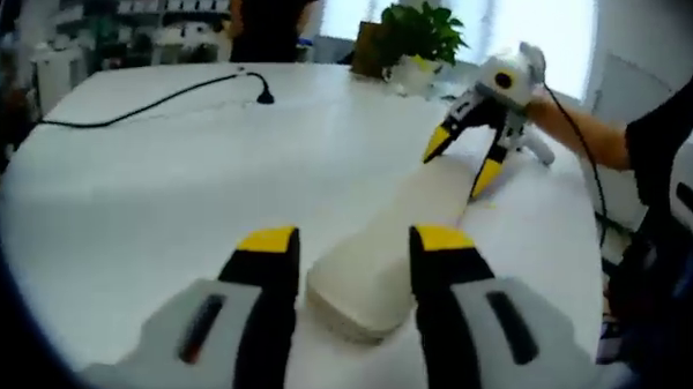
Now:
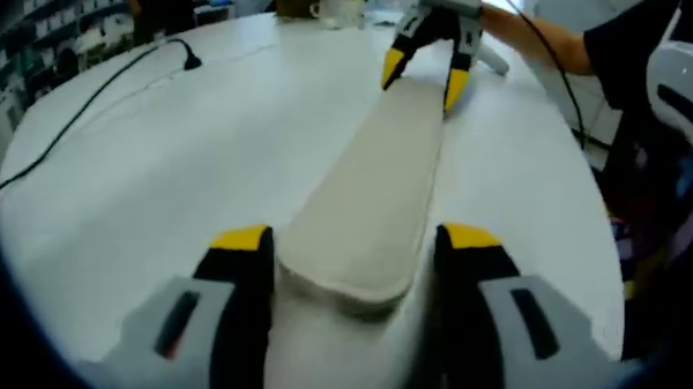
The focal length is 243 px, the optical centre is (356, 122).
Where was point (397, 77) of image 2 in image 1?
[439, 155]
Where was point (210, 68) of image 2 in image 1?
[281, 108]
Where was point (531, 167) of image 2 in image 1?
[542, 256]
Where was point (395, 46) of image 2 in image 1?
[444, 125]
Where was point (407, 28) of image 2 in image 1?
[458, 111]
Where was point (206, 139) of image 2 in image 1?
[265, 169]
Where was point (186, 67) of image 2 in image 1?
[259, 100]
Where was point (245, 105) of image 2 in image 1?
[305, 150]
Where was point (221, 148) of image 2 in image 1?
[276, 180]
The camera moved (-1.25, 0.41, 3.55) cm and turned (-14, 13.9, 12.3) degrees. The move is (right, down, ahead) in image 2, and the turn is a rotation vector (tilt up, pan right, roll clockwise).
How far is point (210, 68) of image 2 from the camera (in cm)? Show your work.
Same point in image 1: (281, 108)
Lens distortion: too large to triangulate
Depth ≈ 35.2 cm
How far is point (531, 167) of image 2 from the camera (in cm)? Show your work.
Same point in image 1: (542, 256)
Lens distortion: too large to triangulate
Depth ≈ 18.3 cm
